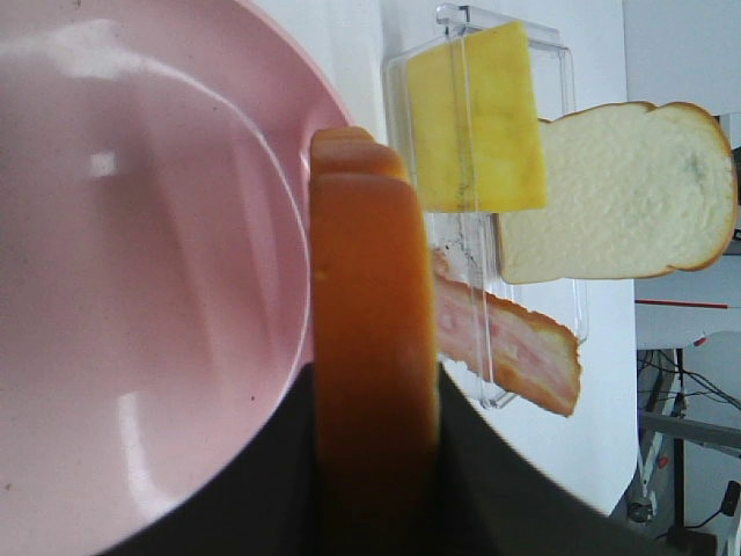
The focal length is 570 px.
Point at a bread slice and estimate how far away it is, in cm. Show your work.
Location: (642, 174)
Edge pixels: (611, 104), (621, 277)
Apparent size = sqrt((621 - 611)^2 + (277 - 104)^2) = 173 px
Actual size ≈ 10.1 cm
Distance = focal length * actual size / apparent size = 570 * 10.1 / 173 = 33.3 cm
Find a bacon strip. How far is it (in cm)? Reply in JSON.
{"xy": [534, 348], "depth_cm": 25.8}
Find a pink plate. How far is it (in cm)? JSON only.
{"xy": [158, 121], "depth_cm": 19.6}
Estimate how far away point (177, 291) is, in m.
0.20
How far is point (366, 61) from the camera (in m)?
0.29
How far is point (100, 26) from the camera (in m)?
0.18
